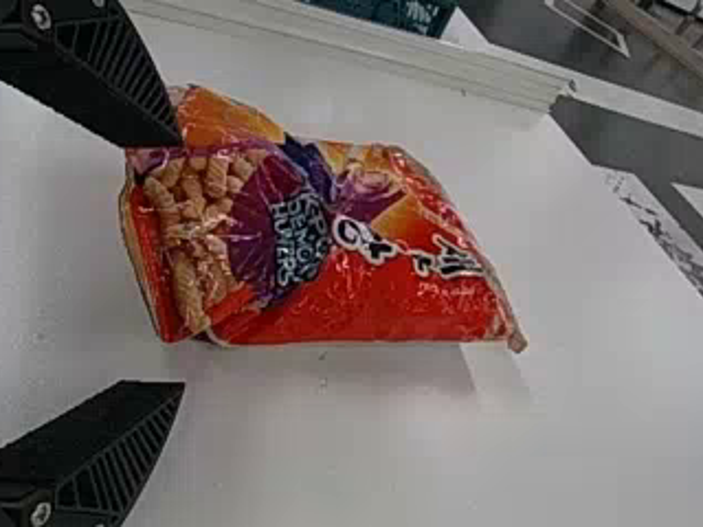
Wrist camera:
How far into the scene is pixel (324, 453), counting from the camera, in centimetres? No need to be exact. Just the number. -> 21
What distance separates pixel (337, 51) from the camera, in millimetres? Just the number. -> 487
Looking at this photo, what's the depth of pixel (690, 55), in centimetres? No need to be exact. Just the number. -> 589
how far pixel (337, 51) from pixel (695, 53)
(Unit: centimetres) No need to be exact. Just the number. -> 729
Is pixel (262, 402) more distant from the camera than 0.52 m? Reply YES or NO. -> NO.
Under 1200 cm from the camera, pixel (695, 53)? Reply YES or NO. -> YES.
